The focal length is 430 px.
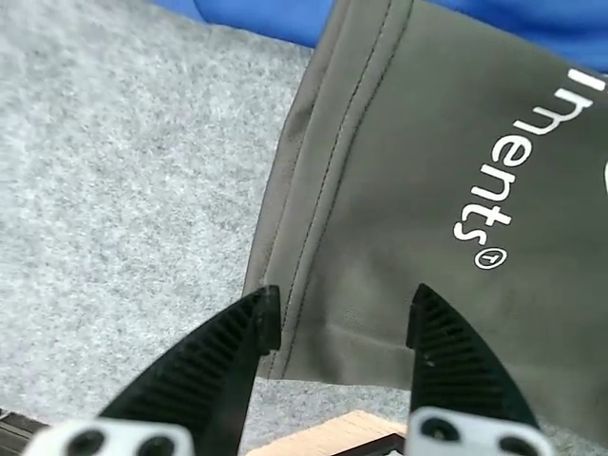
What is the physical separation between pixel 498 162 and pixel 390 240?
45mm

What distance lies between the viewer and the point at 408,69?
133 millimetres

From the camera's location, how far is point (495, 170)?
147mm

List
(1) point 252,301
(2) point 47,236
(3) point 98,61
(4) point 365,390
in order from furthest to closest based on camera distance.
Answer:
1. (4) point 365,390
2. (2) point 47,236
3. (3) point 98,61
4. (1) point 252,301

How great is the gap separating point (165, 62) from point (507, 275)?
0.148m

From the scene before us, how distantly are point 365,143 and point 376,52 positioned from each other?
0.093 feet

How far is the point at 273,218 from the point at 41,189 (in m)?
0.094

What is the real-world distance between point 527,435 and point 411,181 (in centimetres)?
9.2

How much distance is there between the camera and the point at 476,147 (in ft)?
0.470

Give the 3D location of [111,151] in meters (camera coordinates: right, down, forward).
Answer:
(-0.069, -0.028, 0.165)

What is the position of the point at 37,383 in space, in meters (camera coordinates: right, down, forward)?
(-0.125, 0.078, 0.212)

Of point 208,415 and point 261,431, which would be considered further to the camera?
point 261,431

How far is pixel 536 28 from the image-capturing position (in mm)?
133

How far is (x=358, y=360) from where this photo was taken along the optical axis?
18.3 cm

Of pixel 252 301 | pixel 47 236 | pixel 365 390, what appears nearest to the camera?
pixel 252 301

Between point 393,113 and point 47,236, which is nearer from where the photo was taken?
point 393,113

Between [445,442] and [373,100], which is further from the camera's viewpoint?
[373,100]

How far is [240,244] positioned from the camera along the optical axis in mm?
180

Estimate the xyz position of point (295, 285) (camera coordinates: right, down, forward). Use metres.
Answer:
(0.001, 0.023, 0.164)

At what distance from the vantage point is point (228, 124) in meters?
0.161

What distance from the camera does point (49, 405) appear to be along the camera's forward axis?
0.217 meters

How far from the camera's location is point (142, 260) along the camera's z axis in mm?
184

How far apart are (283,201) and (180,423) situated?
0.089 metres
